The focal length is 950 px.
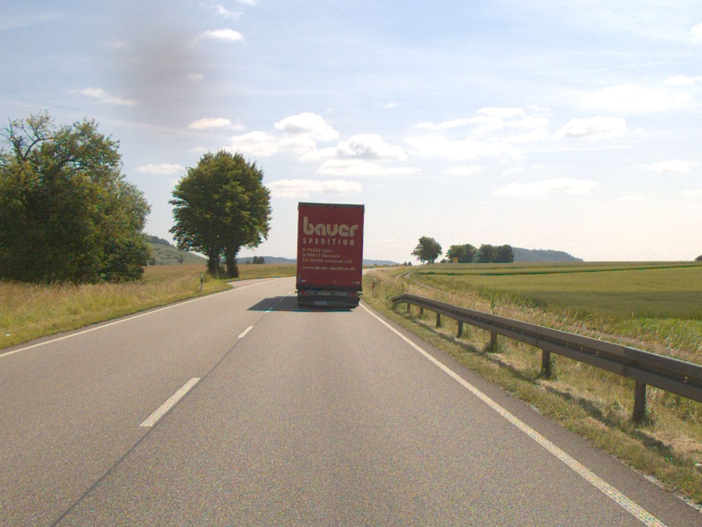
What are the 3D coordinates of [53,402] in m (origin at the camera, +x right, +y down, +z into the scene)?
(-3.41, 1.51, 10.78)

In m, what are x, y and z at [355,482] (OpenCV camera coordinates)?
(0.04, 1.52, 6.92)

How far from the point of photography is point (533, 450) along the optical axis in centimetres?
831

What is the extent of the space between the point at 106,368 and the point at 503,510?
9576 millimetres

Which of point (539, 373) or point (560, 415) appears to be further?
point (539, 373)

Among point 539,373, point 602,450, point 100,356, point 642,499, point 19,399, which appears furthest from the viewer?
point 100,356

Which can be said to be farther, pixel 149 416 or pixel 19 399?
pixel 19 399

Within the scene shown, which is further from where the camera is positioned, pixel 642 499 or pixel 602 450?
pixel 602 450

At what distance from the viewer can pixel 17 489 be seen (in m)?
6.54

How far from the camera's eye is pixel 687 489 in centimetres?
688

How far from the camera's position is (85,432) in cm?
885

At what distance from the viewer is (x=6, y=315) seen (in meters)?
24.4

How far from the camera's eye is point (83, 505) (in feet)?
20.1

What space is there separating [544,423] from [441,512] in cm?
386

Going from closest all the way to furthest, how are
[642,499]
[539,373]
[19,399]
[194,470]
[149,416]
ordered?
[642,499] → [194,470] → [149,416] → [19,399] → [539,373]

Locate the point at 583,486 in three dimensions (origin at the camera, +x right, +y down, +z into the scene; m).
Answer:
(1.70, 1.55, 6.97)

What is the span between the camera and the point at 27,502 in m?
6.19

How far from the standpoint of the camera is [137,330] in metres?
23.2

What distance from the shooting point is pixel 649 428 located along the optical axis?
9197mm

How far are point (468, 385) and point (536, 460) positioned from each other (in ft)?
16.8

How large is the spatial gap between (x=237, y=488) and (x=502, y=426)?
3.73 metres

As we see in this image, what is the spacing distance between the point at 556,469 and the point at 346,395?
14.7 ft

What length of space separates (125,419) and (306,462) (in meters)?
2.86
